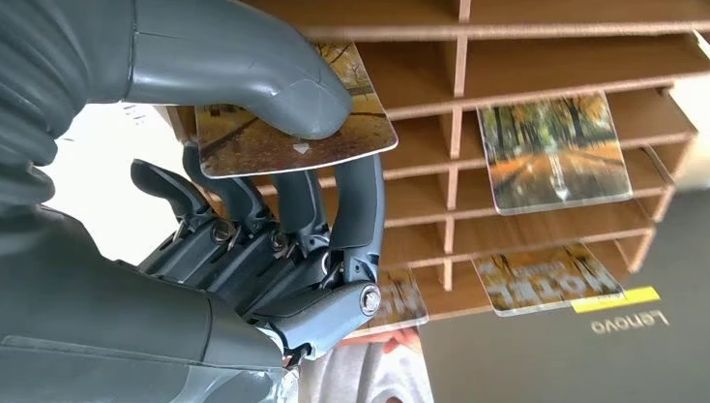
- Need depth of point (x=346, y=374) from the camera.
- It's 0.688 meters away.
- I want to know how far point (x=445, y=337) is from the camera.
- It's roughly 0.371 meters from the lens.
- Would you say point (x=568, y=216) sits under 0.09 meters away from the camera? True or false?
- false
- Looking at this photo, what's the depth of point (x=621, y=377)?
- It's about 0.325 meters away.
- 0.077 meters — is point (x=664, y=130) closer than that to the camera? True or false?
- false
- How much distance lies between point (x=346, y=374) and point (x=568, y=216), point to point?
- I get 0.563 meters.
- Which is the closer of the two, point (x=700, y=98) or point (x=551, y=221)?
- Point (x=551, y=221), by the look of it.
